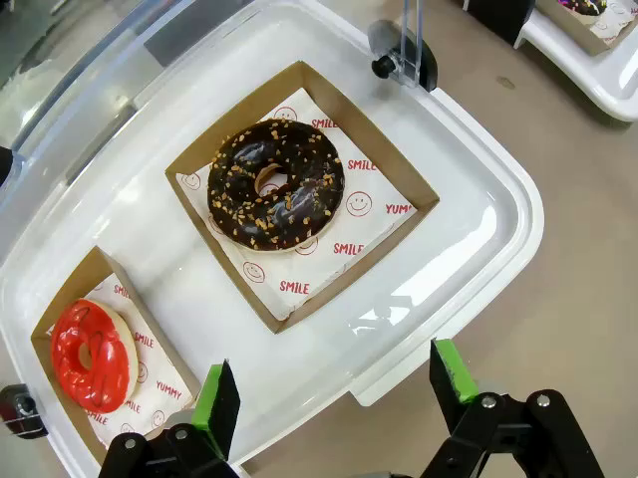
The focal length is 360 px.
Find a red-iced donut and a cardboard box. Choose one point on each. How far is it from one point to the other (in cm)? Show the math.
Red-iced donut: pixel (101, 388), depth ~ 22.5 cm
Cardboard box: pixel (297, 77), depth ~ 24.5 cm
Gap in the image plane ~ 27.7 cm
Depth gap = 24.5 - 22.5 = 2.0 cm
Distance = sqrt(gap in the image plane**2 + depth gap**2) = sqrt(27.7**2 + 2.0**2) = 27.8 cm
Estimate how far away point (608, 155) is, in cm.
22.4
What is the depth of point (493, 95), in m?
0.246
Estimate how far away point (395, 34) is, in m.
0.194
